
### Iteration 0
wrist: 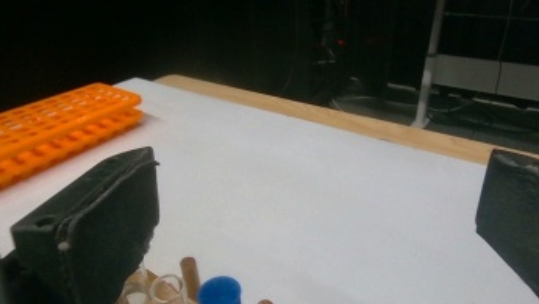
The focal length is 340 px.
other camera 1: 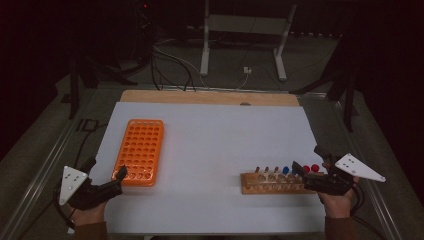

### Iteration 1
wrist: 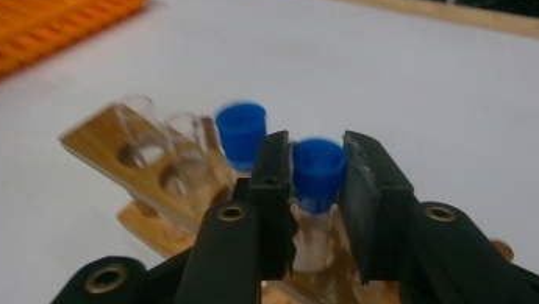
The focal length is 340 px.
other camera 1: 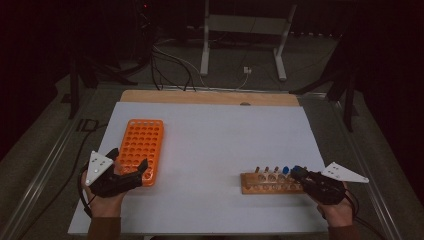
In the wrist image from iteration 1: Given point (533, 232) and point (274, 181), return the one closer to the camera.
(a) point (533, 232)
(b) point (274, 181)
b

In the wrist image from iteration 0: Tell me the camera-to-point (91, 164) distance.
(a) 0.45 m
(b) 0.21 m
a

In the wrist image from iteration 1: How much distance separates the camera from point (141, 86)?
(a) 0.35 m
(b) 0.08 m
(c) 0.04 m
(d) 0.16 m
a

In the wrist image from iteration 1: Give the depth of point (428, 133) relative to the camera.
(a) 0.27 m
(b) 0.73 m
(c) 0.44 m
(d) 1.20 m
a

